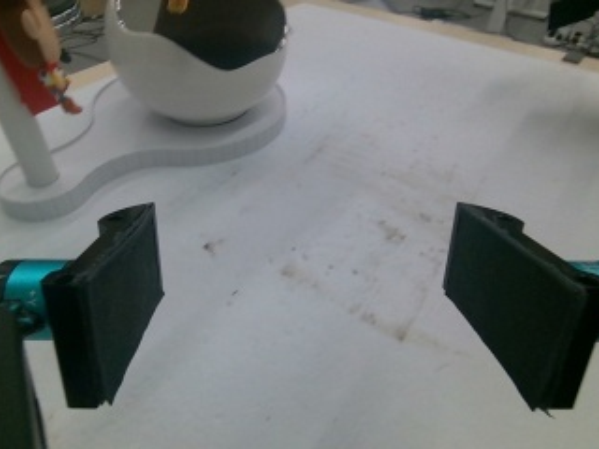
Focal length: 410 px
**Compute the depth of pixel (133, 135) in camera coordinates. In millimeters, please.**
304 mm

**Depth estimate for the bowl near (193, 79), please. In millimeters, please.**
269 mm

**Could you work out the distance between the bowl near (193, 79) and pixel (2, 193)? In millimeters, please.**
144 mm

**If I'm looking through this camera, how far away is pixel (521, 296)? In millimeters, please.**
84 mm

**Give me the range from the camera to pixel (6, 55). In millimeters, please.**
194 mm

